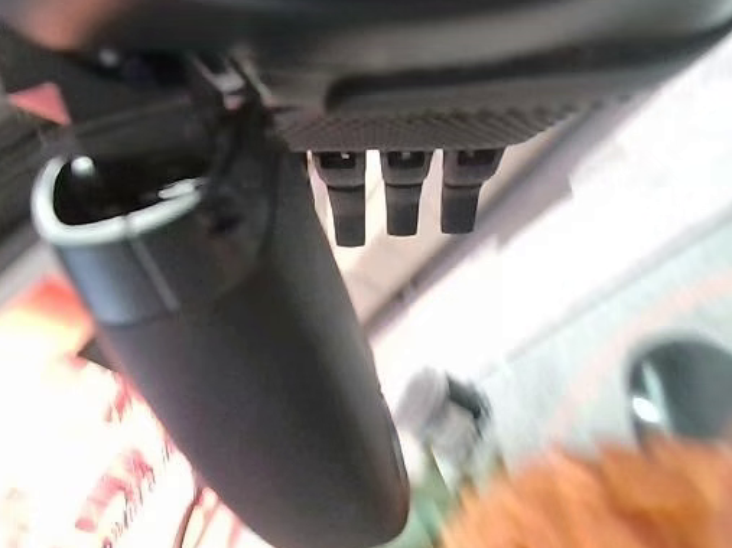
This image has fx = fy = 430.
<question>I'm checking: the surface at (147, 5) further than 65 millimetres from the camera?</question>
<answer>no</answer>
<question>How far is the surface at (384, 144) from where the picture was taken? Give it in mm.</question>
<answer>about 78 millimetres</answer>
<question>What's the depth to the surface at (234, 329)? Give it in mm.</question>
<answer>about 63 millimetres</answer>
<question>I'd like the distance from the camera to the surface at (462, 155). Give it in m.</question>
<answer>about 0.125 metres</answer>
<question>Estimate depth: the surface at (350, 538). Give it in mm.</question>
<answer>about 98 millimetres</answer>
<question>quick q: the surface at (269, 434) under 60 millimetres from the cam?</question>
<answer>no</answer>
